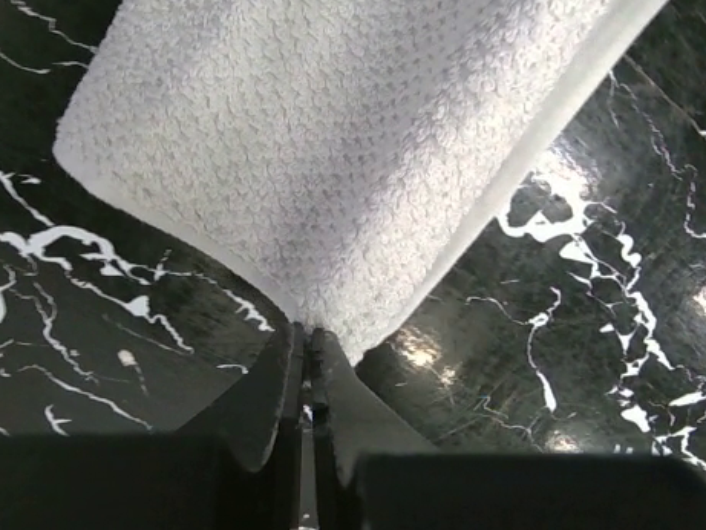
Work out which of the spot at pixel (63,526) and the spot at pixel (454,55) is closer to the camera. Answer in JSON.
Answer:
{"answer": "spot at pixel (63,526)"}
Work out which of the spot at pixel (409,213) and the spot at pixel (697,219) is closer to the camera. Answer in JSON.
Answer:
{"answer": "spot at pixel (409,213)"}
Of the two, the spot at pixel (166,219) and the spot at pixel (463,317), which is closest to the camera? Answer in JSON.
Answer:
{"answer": "spot at pixel (166,219)"}
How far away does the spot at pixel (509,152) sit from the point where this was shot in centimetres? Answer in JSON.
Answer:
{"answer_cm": 15.8}
